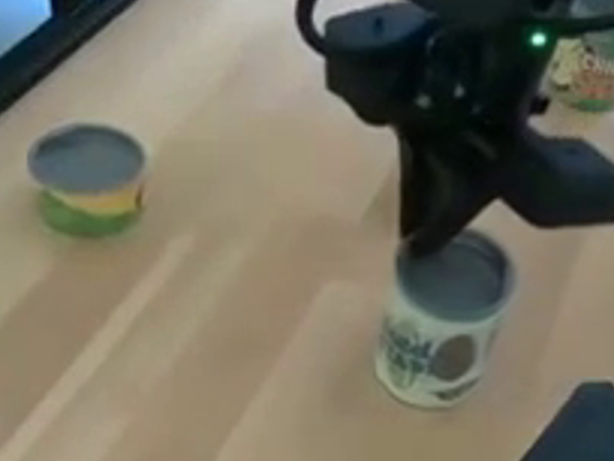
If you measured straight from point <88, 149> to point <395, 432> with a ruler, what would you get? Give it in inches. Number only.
10.0

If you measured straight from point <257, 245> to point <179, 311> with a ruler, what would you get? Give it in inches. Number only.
2.7

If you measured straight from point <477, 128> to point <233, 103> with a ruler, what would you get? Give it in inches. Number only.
12.1

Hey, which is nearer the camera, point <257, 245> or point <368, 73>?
point <368, 73>

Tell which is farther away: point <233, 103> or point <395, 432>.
point <233, 103>

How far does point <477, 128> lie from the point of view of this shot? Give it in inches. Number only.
17.5

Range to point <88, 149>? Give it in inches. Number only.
24.7

